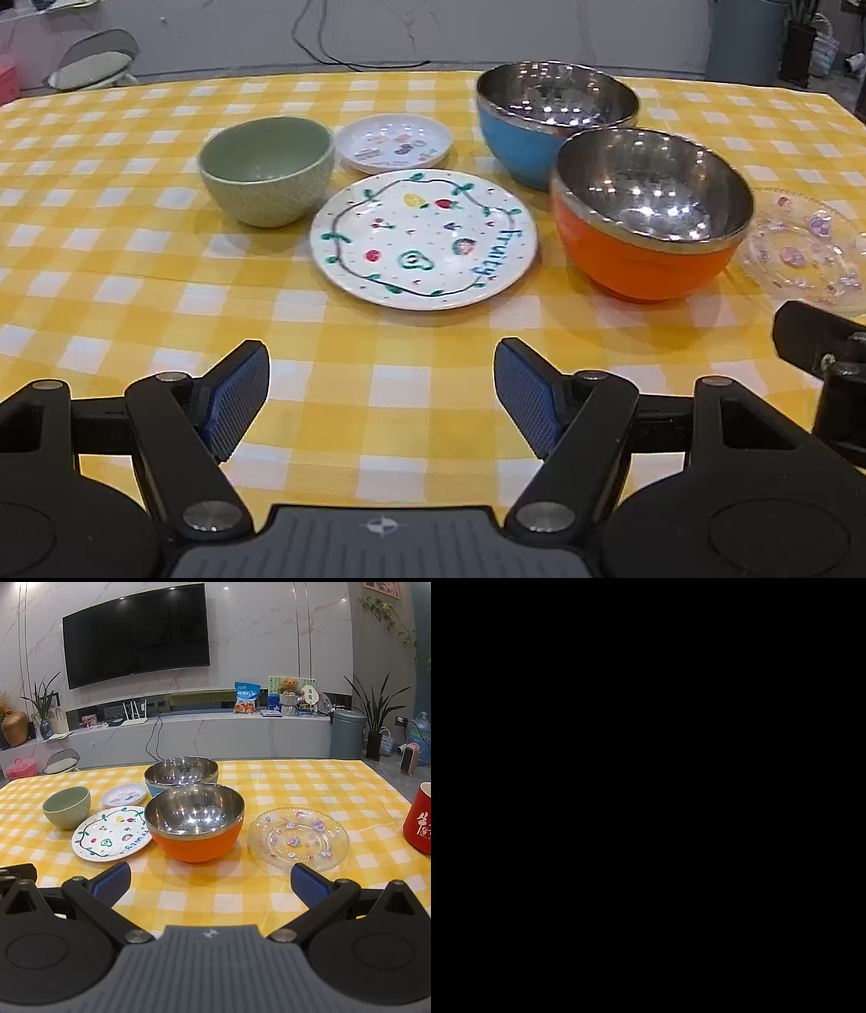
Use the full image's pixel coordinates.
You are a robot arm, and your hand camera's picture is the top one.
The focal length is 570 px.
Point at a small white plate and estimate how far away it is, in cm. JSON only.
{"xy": [395, 144], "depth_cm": 46.9}
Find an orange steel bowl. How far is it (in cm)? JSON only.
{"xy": [652, 214], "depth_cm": 32.3}
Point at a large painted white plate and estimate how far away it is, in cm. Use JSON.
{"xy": [424, 237], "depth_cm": 36.2}
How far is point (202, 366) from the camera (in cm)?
28.7
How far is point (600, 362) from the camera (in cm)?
27.6
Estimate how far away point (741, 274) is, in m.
0.319
